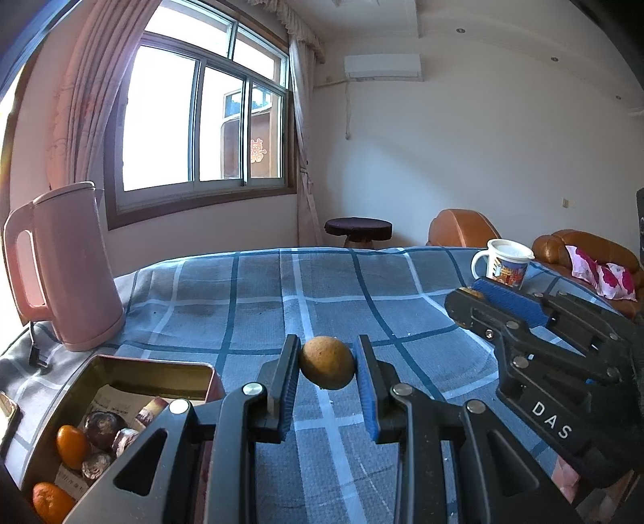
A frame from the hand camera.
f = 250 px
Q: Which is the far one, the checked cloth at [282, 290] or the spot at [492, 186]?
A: The spot at [492, 186].
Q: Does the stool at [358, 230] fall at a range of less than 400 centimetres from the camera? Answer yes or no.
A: Yes.
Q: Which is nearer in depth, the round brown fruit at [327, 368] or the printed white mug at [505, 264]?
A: The round brown fruit.
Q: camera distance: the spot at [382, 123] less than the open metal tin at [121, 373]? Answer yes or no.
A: No.
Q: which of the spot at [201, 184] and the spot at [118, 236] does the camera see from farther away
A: The spot at [201, 184].
